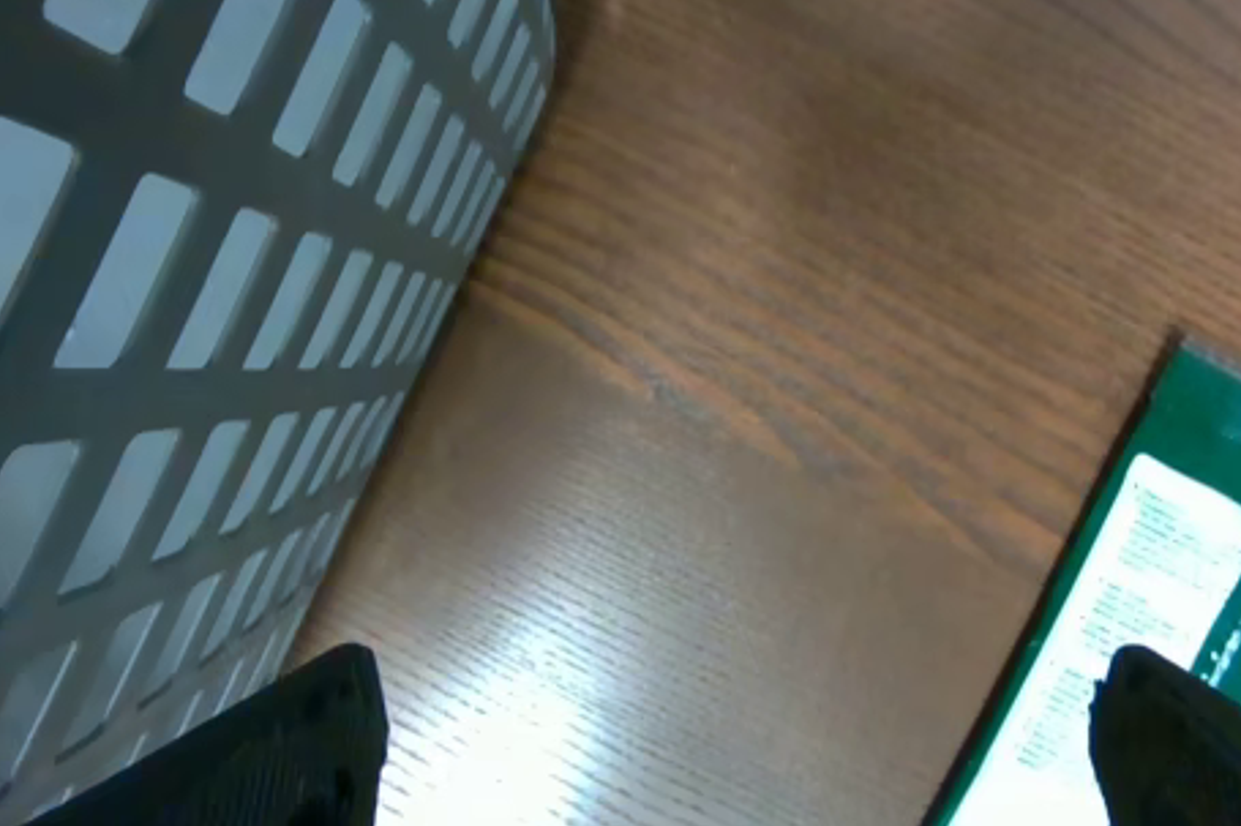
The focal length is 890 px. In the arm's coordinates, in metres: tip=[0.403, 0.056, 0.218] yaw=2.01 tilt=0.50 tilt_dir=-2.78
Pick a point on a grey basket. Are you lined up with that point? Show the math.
Grey basket: at (205, 80)
Spot straight below the gripper: (709, 499)
Gap right in the picture ≈ -0.066 m
Gap up in the picture ≈ 0.071 m
Picture right, in the arm's axes = (cos(yaw), sin(yaw)) = (cos(2.01), sin(2.01)) = (-0.425, 0.905)
Picture up, in the arm's axes = (-sin(yaw), cos(yaw)) = (-0.905, -0.425)
Move = gap right × picture right + gap up × picture up = -0.066 × (-0.425, 0.905) + 0.071 × (-0.905, -0.425) = (-0.036, -0.090) m
Target = tip + move = (0.403, 0.056) + (-0.036, -0.090) = (0.367, -0.034) m
Length of the move = √((-0.036)² + (-0.090)²) = 0.097 m
Lined up (within 0.02 m)? 0.097 ≥ 0.02, so no
